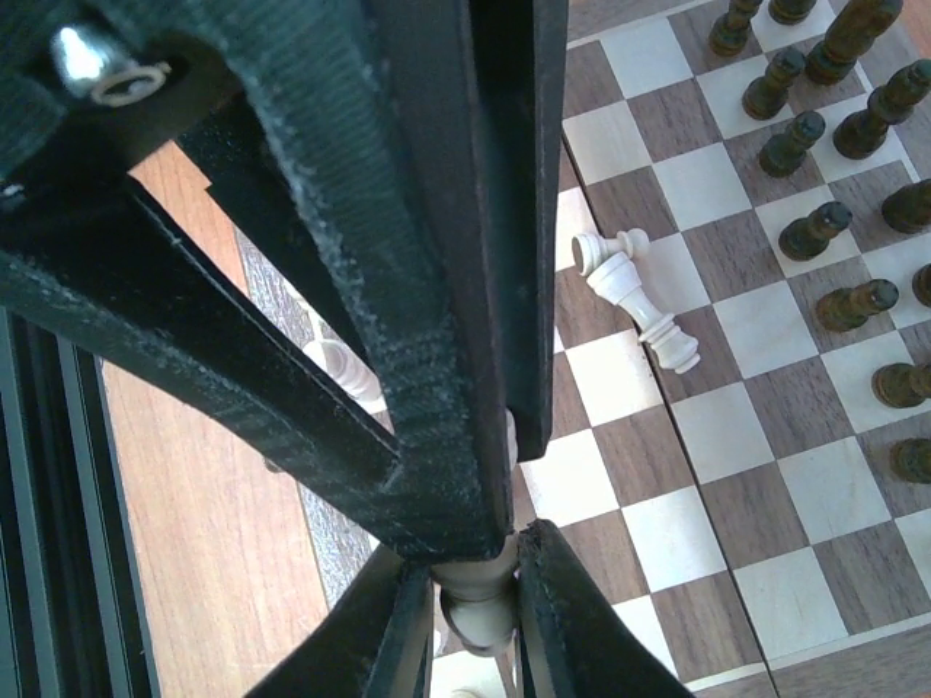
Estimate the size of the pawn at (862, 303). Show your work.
Real size ≈ 2.7 cm
Edges: (817, 318), (897, 292)
Apparent size = √((897 - 817)² + (318 - 292)²) = 84 px
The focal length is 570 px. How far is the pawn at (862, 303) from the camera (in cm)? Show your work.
Distance from the camera = focal length · real size / apparent size = 570 · 2.7 / 84 = 18.3 cm
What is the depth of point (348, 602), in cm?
6.5
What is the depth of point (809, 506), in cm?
19.9
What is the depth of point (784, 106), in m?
0.227
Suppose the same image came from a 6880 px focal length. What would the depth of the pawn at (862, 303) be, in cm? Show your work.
Distance from the camera = focal length · real size / apparent size = 6880 · 2.7 / 84 = 221.1 cm
